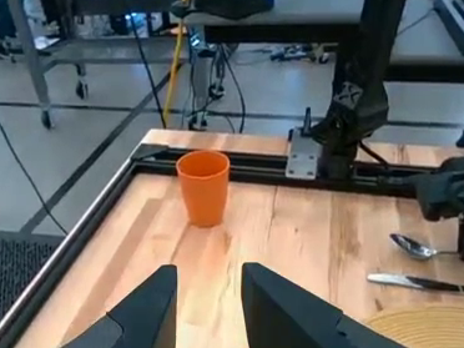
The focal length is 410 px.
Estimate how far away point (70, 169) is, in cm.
251.5
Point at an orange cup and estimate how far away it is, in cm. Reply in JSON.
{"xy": [202, 166], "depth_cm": 63.9}
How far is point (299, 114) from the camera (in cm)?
292.2
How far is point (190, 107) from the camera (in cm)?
291.9
